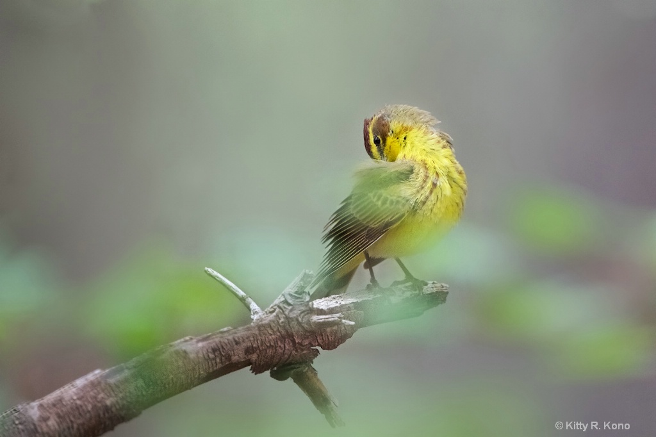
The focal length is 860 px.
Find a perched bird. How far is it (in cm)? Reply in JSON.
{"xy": [393, 198], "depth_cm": 37.8}
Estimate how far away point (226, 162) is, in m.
0.402
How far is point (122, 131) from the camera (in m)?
0.399
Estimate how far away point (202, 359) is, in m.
0.324
